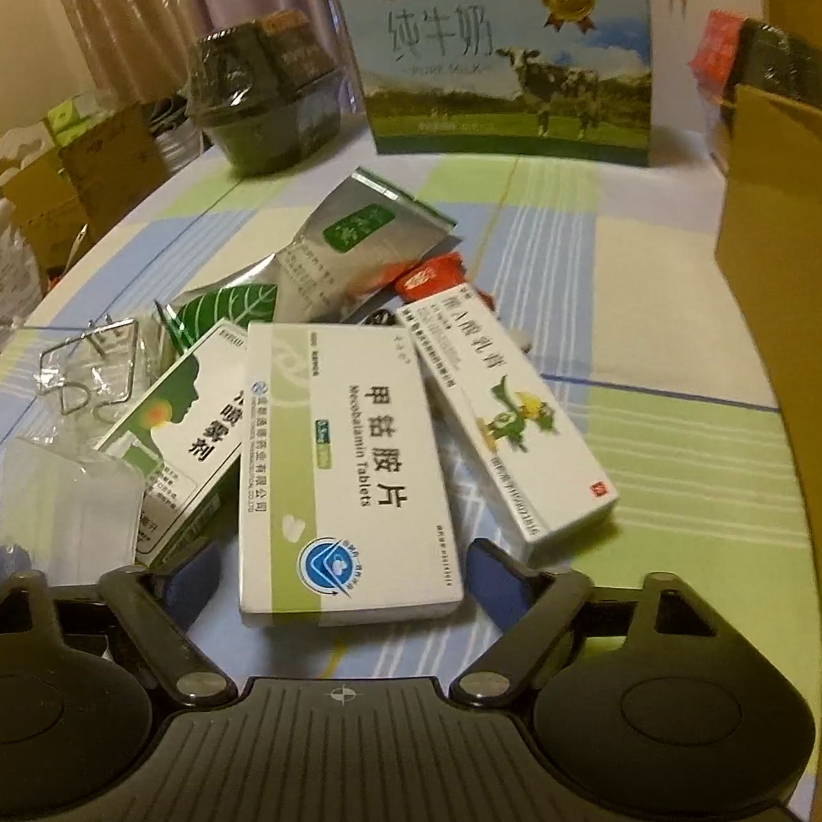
1. In this image, would the cardboard box at (x=542, y=483) be right or left of the white-and-green tablet carton at (x=345, y=520)?
A: left
B: right
B
2. Is the white-and-green tablet carton at (x=345, y=520) less broad than 14cm?
A: Yes
B: No
A
